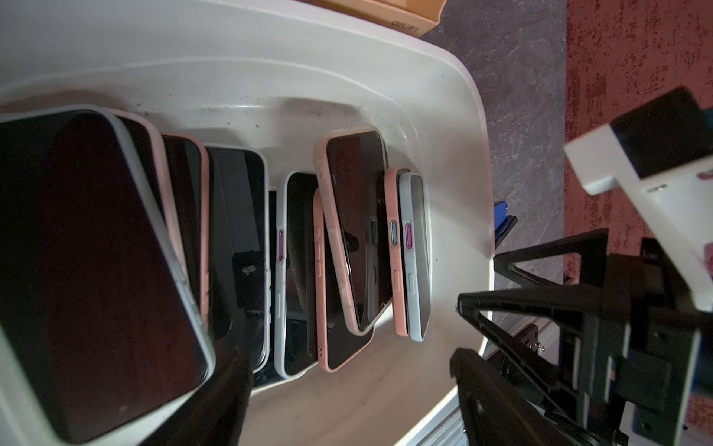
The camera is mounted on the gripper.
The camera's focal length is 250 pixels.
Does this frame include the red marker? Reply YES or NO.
NO
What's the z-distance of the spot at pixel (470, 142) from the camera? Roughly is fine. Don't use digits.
two hundred thirty-seven millimetres
